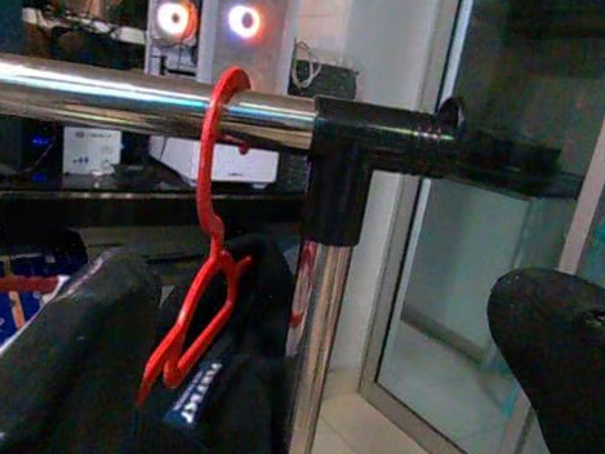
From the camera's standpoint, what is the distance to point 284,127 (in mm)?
196

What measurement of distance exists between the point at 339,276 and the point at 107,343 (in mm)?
155

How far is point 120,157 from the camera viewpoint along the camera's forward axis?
1.009 meters

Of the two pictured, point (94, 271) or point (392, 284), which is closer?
point (94, 271)

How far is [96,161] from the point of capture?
3.176 ft

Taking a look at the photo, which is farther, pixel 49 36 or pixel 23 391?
pixel 49 36

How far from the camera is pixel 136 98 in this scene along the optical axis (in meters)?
0.187

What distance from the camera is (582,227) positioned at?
1017mm

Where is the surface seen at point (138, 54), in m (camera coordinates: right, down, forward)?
(-0.395, -0.416, 1.258)

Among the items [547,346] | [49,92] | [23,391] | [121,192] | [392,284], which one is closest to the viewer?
[23,391]

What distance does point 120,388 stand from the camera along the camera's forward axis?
7.7 cm

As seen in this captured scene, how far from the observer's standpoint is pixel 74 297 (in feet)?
0.245

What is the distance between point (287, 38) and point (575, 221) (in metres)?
0.668

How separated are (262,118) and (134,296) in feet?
0.404

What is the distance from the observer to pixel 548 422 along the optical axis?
0.280 ft

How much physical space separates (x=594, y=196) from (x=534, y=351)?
3.445 ft

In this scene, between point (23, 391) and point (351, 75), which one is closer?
point (23, 391)

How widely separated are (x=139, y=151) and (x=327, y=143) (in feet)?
3.086

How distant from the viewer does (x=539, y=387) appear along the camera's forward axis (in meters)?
0.086

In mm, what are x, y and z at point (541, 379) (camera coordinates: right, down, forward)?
(39, 25, 85)

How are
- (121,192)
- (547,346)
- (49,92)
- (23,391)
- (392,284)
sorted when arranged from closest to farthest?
(23,391), (547,346), (49,92), (121,192), (392,284)

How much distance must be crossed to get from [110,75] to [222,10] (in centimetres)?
81.8

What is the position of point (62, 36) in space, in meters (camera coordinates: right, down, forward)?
(-0.532, -0.423, 1.153)
